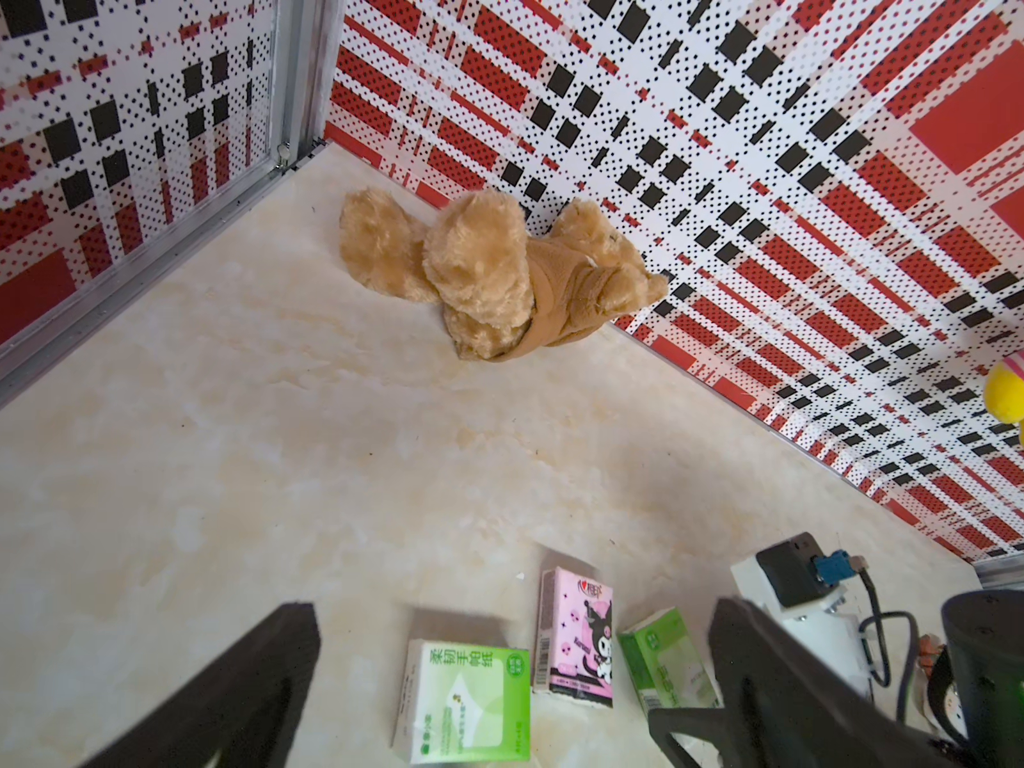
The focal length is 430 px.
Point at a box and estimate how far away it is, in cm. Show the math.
Location: (465, 699)
Endpoints: (400, 701), (530, 701)
Span in pixels = 530 - 400 = 130 px
True span ≈ 7.7 cm
Distance from the camera = focal length * true span / span in pixels = 430 * 7.7 / 130 = 25.5 cm
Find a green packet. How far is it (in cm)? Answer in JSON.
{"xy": [666, 667], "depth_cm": 31.9}
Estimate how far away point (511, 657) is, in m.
0.27
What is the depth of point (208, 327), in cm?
31.0
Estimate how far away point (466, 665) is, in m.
0.26
